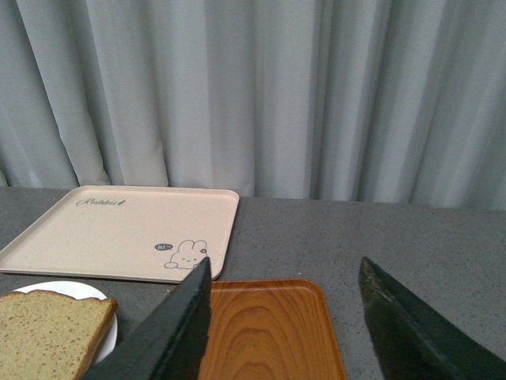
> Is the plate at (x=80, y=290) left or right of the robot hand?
My answer: left.
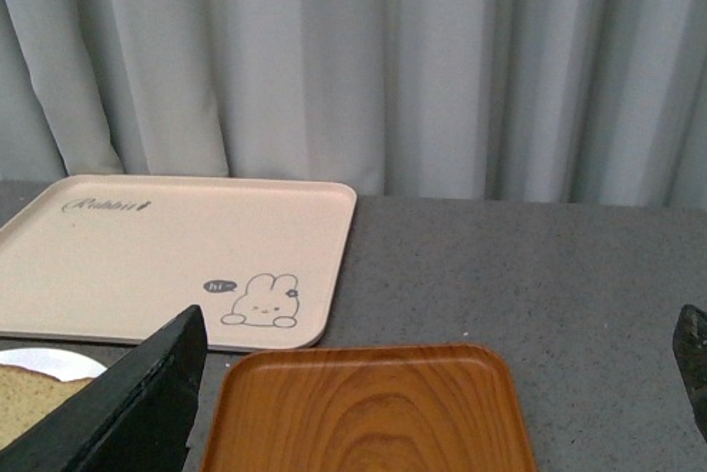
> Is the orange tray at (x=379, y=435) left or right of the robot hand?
My answer: left.
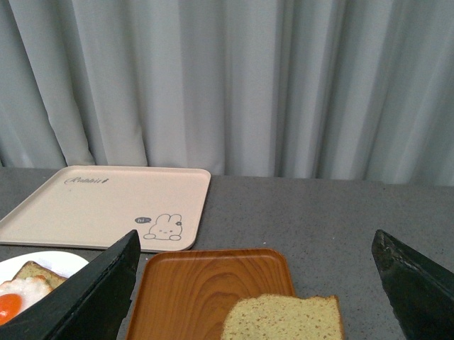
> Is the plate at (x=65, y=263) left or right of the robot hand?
My answer: left.
